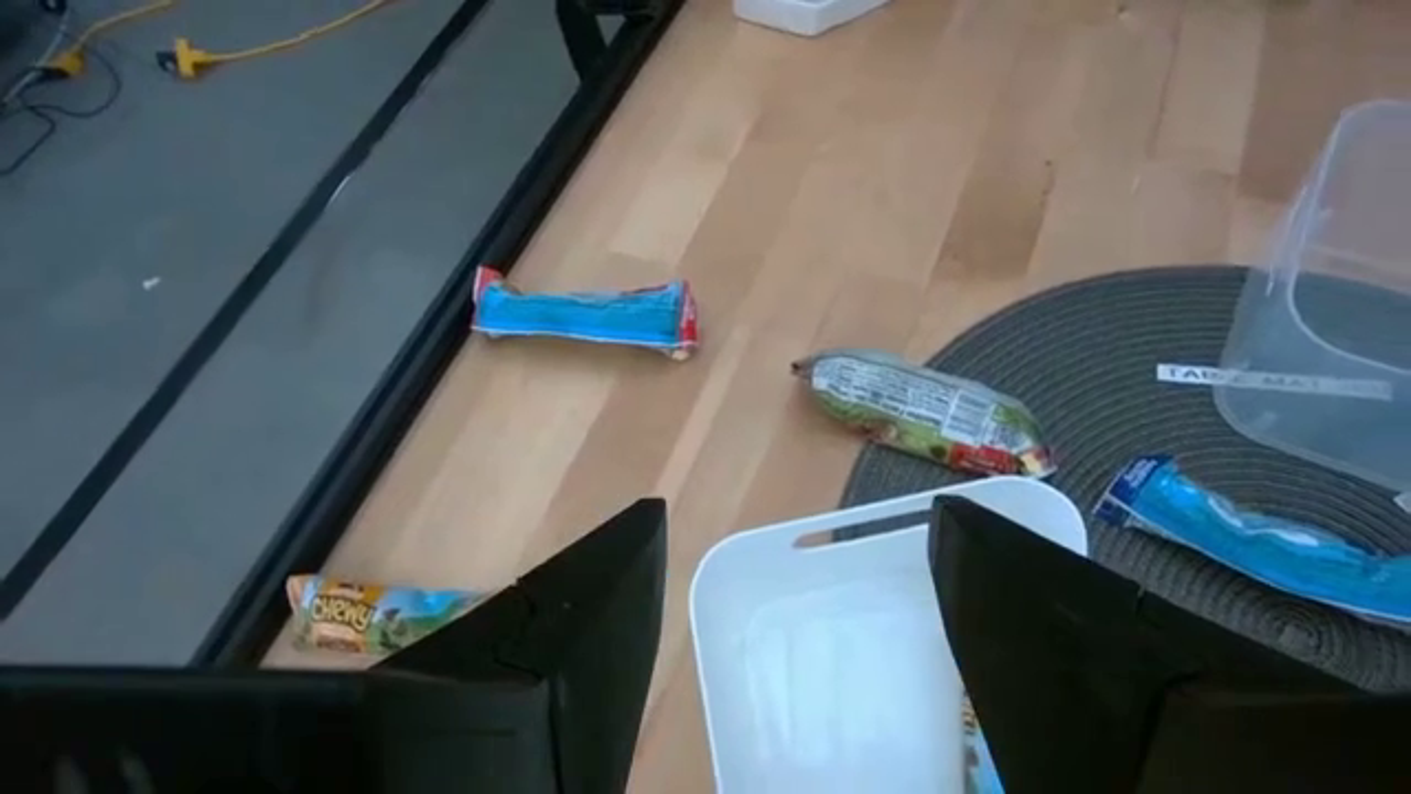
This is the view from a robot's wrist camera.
Prompt: Guess how far the orange bar at pixel [371, 612] is from the lens. Reply in plain English.
Response: The camera is separated from the orange bar at pixel [371, 612] by 332 millimeters.

Prompt: Give me the range from the camera to the blue bar at pixel [587, 314]. Reply in plain English.
Response: The blue bar at pixel [587, 314] is at a depth of 389 millimeters.

Prompt: how far between the orange bar at pixel [371, 612] and the green bar at pixel [927, 413]
Reply in plain English.
Response: The distance of the orange bar at pixel [371, 612] from the green bar at pixel [927, 413] is about 278 millimeters.

Prompt: narrower than 90 millimeters, the green bar at pixel [927, 413]? Write 1 for yes and 0 for no.
Response: 1

Prompt: The green bar at pixel [927, 413] length? Reply in plain English.
Response: The true length of the green bar at pixel [927, 413], not its pixel size, is 123 millimeters.

Prompt: If I'm looking through this camera, how far away is the green bar at pixel [927, 413]? Reply in plain English.
Response: Seen from the camera, the green bar at pixel [927, 413] lies at a depth of 340 millimeters.

